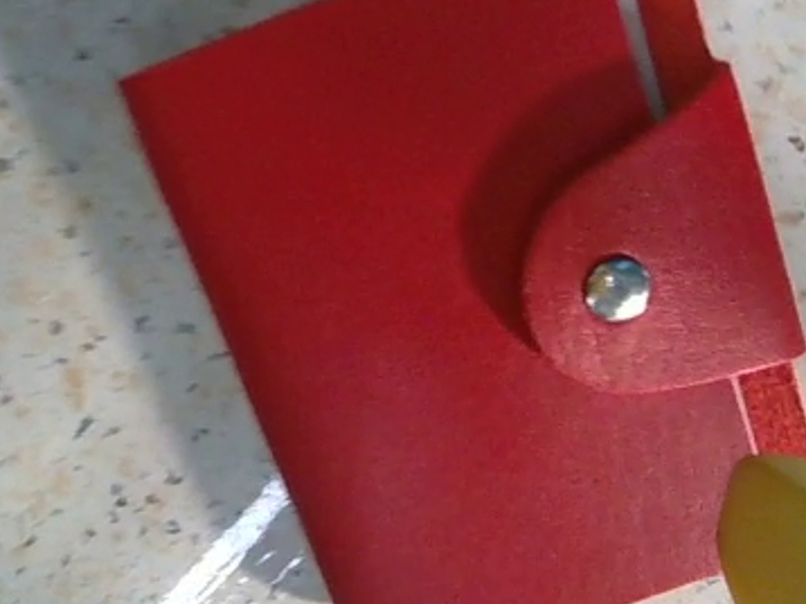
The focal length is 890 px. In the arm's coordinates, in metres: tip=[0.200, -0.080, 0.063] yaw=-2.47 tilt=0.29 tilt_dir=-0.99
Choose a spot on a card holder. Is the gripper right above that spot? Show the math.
Card holder: at (406, 348)
Going straight down, the gripper lands at: (277, 363)
Gap right in the picture ≈ 0.019 m
Gap up in the picture ≈ 0.003 m
Picture right, in the arm's axes = (cos(yaw), sin(yaw)) = (cos(-2.47), sin(-2.47)) = (-0.783, -0.622)
Picture up, in the arm's axes = (-sin(yaw), cos(yaw)) = (0.622, -0.783)
Move = gap right × picture right + gap up × picture up = 0.019 × (-0.783, -0.622) + 0.003 × (0.622, -0.783) = (-0.013, -0.014) m
Goal = tip + move = (0.200, -0.080) + (-0.013, -0.014) = (0.187, -0.094) m
Distance to move = √((-0.013)² + (-0.014)²) = 0.019 m
Lined up (within 0.02 m)? 0.019 < 0.02, so yes
